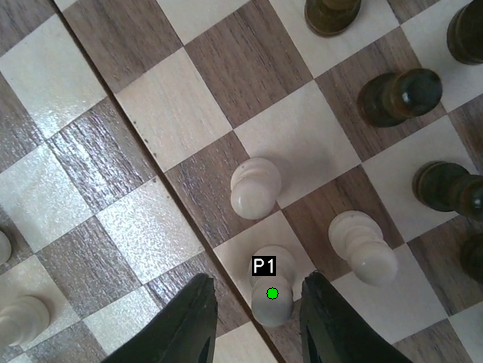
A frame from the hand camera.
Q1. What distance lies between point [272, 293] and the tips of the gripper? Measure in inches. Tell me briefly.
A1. The gap between the jaw tips and point [272, 293] is about 0.6 inches.

